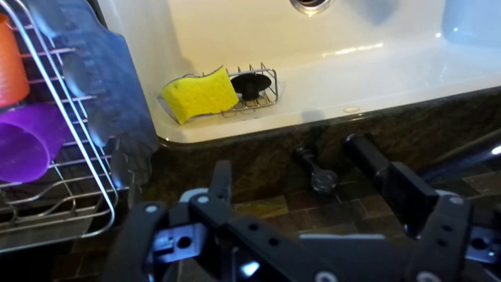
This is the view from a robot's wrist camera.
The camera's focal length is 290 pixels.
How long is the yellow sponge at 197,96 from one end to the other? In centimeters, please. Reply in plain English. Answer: My estimate is 11.3 cm.
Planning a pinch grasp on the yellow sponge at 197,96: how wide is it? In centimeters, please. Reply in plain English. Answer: It measures about 6.5 cm.
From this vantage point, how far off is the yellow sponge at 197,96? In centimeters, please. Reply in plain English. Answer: Estimated at 50.0 cm.
